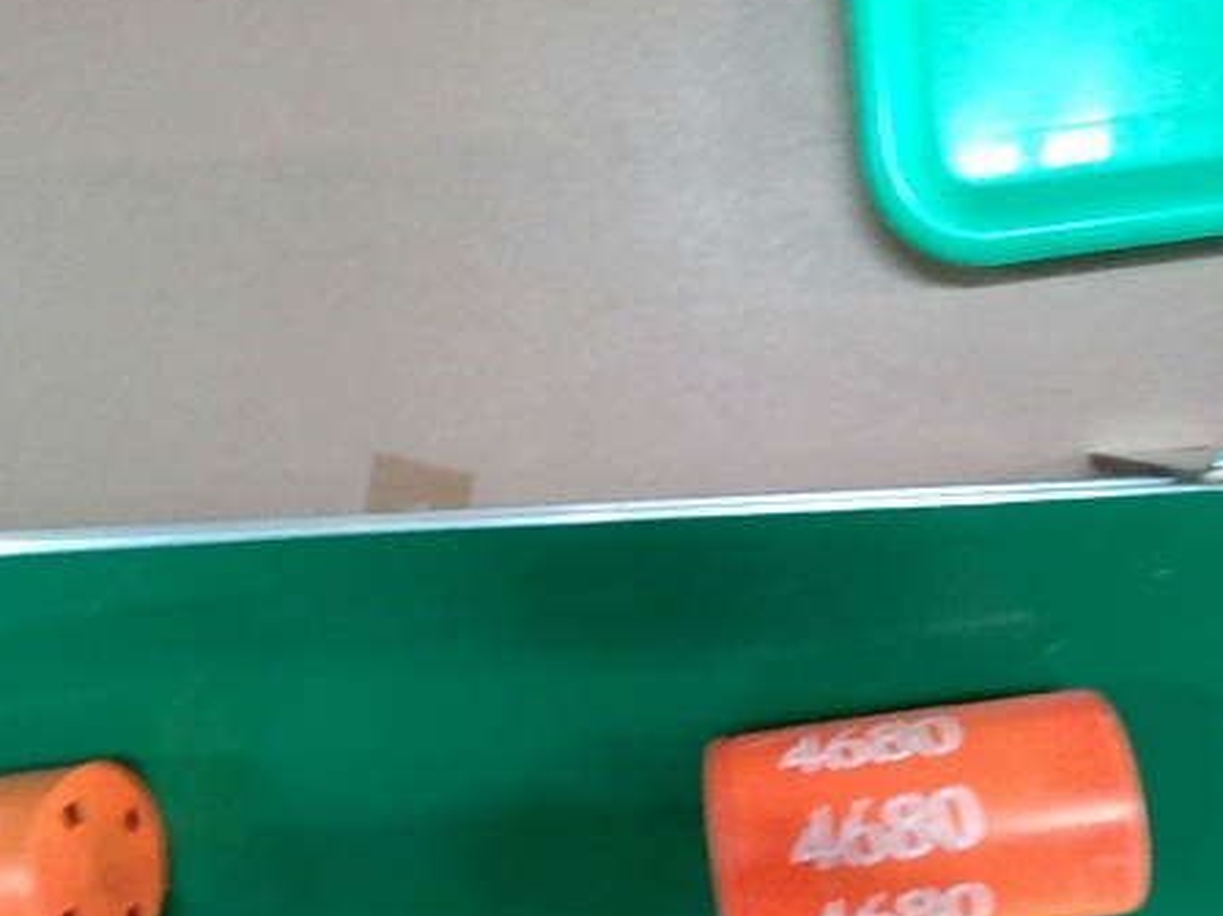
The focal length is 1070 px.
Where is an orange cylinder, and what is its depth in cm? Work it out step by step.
Location: (950, 821)
Edges: (712, 851), (1142, 797)
Size in the image = √((1142 - 712)² + (851 - 797)²) = 433 px
True size ≈ 8.4 cm
Distance from the camera = focal length · true size / size in the image = 1070 · 8.4 / 433 = 20.8 cm
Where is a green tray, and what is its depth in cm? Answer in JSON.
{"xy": [1114, 80], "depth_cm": 27.4}
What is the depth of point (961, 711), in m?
0.223
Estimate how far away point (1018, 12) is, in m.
0.272
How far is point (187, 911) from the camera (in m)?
0.246
